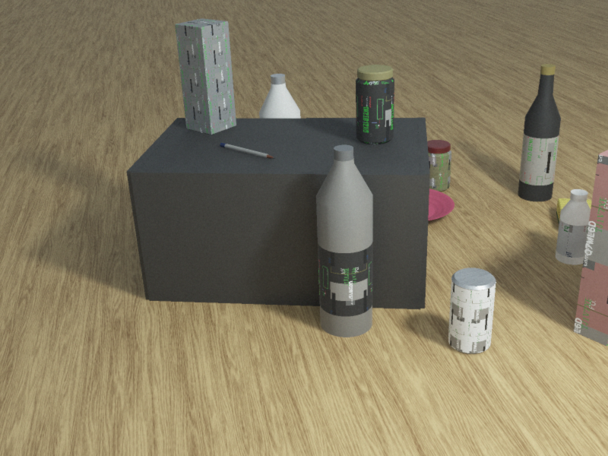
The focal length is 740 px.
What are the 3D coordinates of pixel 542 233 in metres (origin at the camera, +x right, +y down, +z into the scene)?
(0.493, 0.012, 1.522)

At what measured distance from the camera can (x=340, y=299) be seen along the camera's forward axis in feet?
3.857

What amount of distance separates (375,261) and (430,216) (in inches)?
15.80

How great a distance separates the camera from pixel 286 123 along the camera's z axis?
1.446 meters

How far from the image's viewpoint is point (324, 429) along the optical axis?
1005 mm

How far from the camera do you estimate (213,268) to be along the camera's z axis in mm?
1290

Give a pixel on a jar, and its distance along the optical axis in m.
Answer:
(375, 104), 1.273 m

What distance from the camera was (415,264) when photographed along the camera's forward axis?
4.061 ft

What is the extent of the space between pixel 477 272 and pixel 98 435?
0.604 m

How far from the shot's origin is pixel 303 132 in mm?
1389

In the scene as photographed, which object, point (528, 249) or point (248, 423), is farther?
point (528, 249)

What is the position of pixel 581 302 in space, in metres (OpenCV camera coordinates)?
(0.438, 0.118, 1.165)

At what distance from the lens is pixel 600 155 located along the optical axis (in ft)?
3.481

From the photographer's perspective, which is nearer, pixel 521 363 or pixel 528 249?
pixel 521 363

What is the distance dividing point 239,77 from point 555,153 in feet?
4.960

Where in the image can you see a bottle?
(573, 229)

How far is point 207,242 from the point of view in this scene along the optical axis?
49.97 inches

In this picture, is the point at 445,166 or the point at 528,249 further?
the point at 445,166

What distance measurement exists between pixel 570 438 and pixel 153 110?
1855mm
